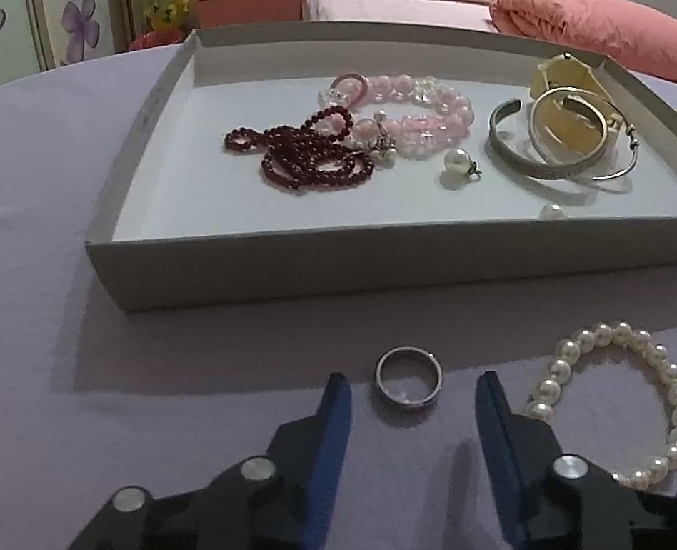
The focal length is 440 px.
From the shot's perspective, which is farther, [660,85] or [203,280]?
[660,85]

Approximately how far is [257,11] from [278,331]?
1.846 meters

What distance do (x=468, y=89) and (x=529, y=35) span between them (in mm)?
1182

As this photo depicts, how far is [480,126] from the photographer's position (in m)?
0.240

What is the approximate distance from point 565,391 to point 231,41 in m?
0.285

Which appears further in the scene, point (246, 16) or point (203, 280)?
point (246, 16)

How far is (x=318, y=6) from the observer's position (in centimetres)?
138.2

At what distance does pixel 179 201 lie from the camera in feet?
0.627

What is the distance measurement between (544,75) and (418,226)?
0.627 feet

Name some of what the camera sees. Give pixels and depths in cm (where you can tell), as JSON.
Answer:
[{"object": "grey tray", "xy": [416, 262], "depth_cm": 14.7}, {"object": "small silver band ring", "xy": [406, 384]}]

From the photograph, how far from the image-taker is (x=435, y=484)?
0.377 ft

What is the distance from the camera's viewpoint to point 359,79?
9.57 inches

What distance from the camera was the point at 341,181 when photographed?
196 mm

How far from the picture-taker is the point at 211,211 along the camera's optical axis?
0.611ft

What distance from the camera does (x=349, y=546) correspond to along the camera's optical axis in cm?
10.4

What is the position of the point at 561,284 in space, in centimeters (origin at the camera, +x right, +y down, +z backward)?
(9.1, 0.4, -16.4)

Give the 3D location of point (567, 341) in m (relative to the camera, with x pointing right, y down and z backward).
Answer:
(0.080, 0.024, -0.139)

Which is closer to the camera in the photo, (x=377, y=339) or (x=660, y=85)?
(x=377, y=339)
